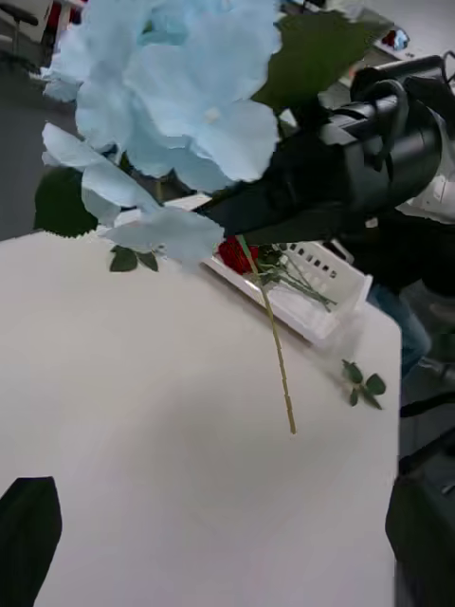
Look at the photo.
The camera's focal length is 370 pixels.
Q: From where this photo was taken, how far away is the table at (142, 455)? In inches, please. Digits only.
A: 16.7
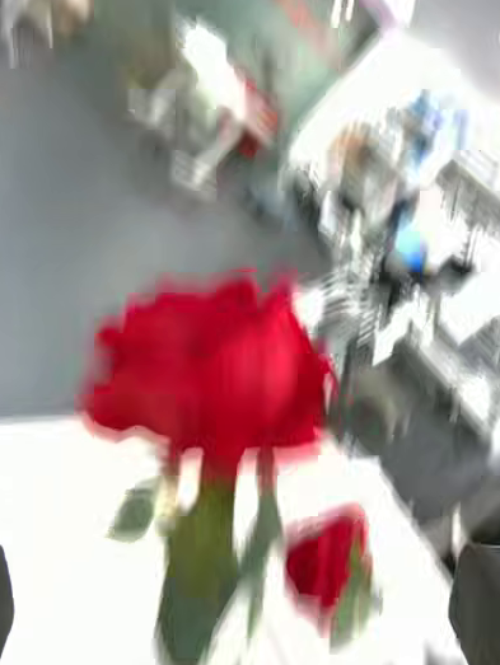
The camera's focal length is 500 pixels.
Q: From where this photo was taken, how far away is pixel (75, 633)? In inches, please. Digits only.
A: 17.6
